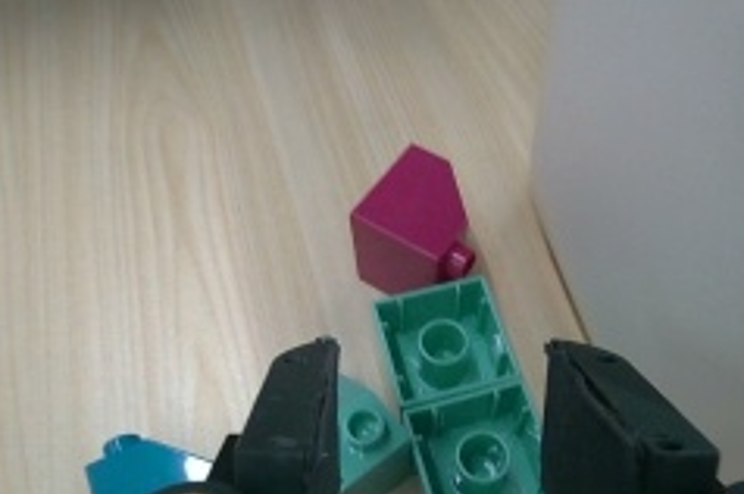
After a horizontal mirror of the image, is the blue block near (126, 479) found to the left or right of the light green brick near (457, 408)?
right
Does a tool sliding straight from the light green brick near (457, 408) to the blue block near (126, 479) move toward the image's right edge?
no
